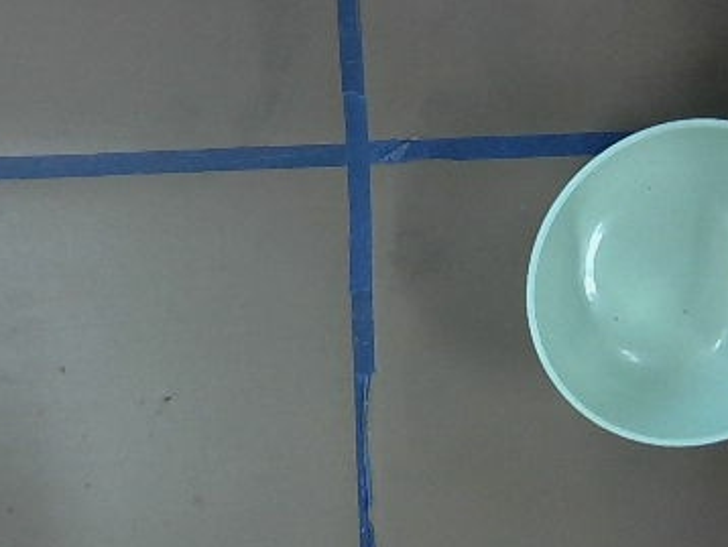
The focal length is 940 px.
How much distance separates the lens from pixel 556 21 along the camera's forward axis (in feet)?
1.366

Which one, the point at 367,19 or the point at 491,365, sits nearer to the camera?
the point at 367,19

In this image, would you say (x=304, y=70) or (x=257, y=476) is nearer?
(x=304, y=70)

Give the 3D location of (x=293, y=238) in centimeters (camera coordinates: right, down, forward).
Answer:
(-3.2, -1.6, 43.2)

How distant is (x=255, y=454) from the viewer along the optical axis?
45.0 cm

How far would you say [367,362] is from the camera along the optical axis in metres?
0.442

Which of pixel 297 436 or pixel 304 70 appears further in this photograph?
pixel 297 436

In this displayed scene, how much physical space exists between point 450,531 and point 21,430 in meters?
0.211

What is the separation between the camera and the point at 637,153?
40.2cm

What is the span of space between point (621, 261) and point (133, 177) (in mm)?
223

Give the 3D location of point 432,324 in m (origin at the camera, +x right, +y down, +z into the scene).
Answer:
(0.032, 0.024, 0.440)

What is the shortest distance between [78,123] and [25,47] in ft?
0.124

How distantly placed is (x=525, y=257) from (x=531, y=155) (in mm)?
46

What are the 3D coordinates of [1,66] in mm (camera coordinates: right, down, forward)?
(-157, -89, 419)

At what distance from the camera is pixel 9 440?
0.448m

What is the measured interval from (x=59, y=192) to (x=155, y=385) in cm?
9.8

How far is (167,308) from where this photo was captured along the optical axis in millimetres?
437

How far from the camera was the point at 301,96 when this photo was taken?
42.1cm

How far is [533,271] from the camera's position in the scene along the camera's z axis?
1.249 ft

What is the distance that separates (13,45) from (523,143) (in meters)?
0.226

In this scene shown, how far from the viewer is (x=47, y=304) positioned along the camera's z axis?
437 mm
